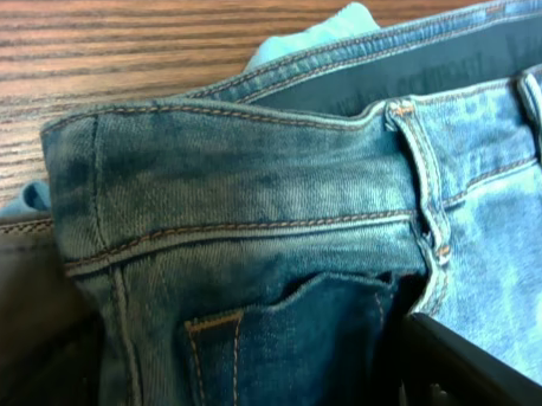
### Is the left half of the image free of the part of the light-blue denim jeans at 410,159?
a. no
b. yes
b

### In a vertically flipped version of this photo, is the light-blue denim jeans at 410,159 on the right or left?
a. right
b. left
a

